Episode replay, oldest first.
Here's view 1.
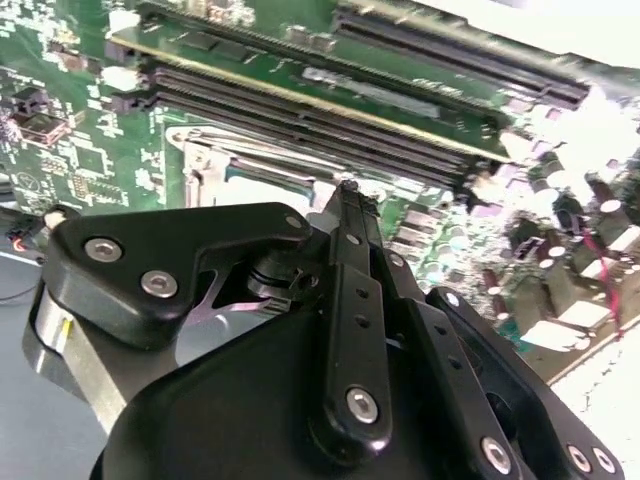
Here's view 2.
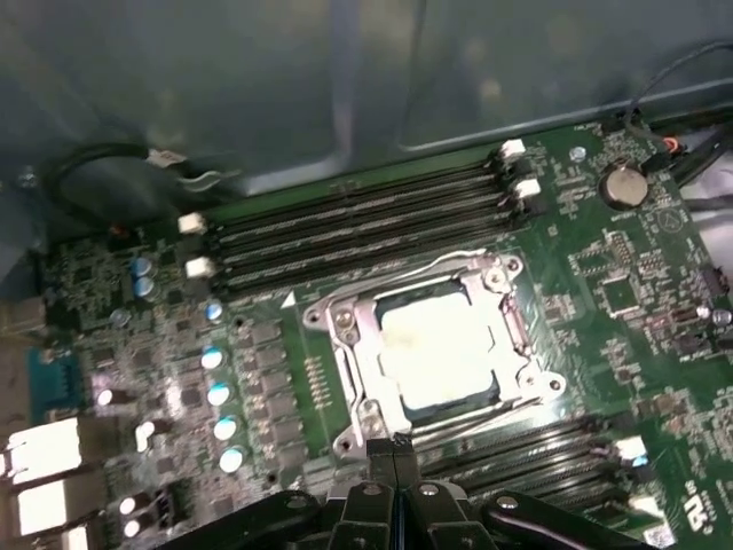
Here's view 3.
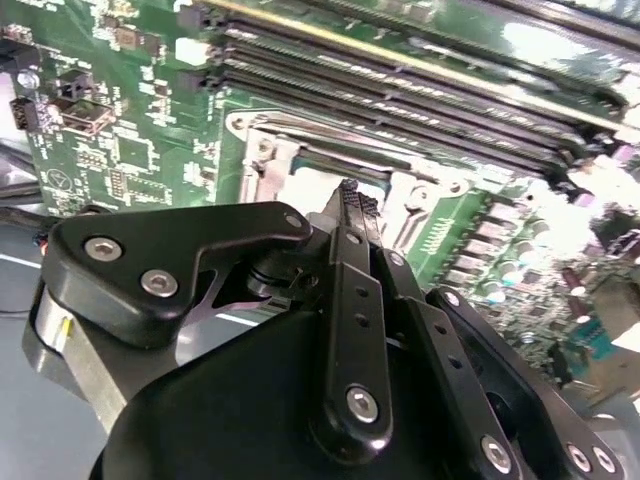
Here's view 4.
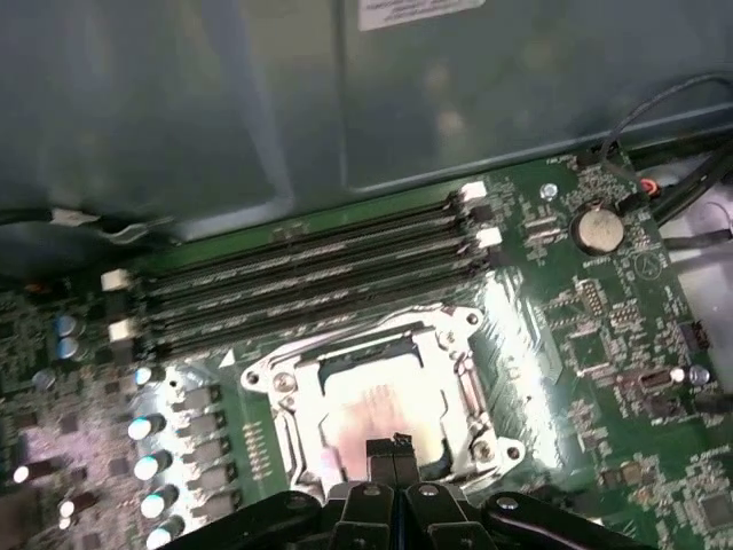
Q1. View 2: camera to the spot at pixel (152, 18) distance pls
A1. 11.6 centimeters

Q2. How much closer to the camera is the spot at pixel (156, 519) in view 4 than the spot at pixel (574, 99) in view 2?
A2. 3.8 centimeters

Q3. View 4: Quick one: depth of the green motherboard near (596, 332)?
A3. 19.4 centimeters

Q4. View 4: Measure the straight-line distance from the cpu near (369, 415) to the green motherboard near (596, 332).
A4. 10.4 centimeters

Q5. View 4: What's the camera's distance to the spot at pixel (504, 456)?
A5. 18.2 centimeters

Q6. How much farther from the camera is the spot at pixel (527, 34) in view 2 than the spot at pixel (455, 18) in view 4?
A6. 5.0 centimeters

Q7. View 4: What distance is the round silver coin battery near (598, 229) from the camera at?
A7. 19.7 centimeters

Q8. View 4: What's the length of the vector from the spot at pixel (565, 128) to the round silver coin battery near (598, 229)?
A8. 4.6 centimeters

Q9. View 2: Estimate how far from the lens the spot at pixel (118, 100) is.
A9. 13.9 centimeters

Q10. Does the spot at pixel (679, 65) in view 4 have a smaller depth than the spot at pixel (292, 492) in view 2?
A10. no

